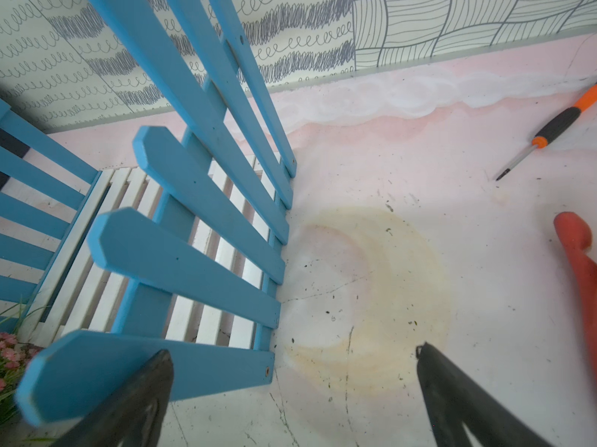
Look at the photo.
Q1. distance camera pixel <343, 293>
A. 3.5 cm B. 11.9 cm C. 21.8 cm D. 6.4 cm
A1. C

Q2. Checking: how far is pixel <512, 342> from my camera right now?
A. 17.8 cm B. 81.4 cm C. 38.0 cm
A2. A

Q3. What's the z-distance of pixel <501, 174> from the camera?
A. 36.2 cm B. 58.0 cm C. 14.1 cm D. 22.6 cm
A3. D

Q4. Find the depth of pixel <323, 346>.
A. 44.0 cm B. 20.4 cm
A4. B

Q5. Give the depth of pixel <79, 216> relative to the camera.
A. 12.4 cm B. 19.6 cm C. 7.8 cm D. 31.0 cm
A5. D

